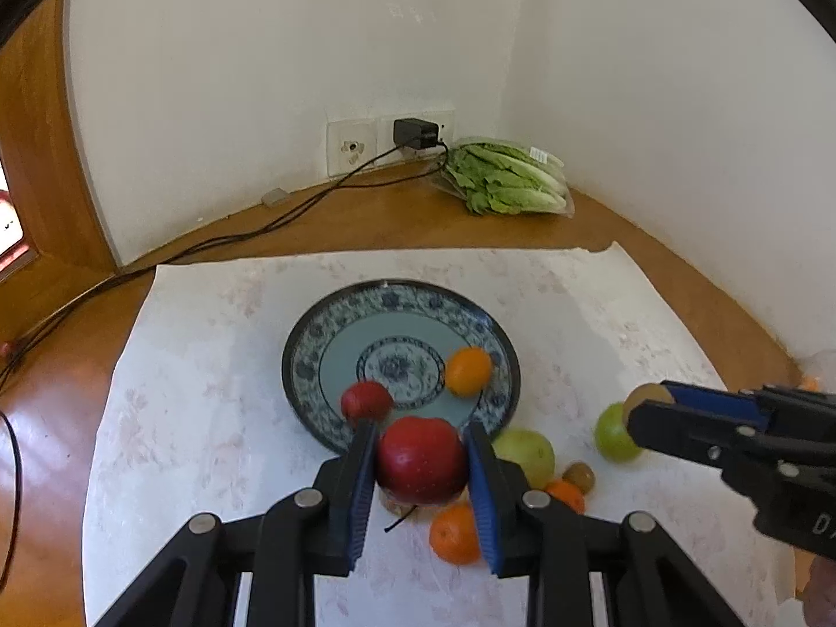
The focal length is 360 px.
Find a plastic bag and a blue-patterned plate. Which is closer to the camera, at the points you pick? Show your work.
Plastic bag: at (530, 183), depth: about 46.4 cm
Blue-patterned plate: at (395, 332), depth: about 29.3 cm
Comparison: 29.3 < 46.4
Closer to the camera: blue-patterned plate
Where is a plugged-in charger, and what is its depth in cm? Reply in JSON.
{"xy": [411, 133], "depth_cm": 47.7}
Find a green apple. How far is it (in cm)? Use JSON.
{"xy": [530, 449], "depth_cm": 19.5}
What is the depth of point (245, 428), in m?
0.223
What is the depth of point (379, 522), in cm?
19.5
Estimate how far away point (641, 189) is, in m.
0.511
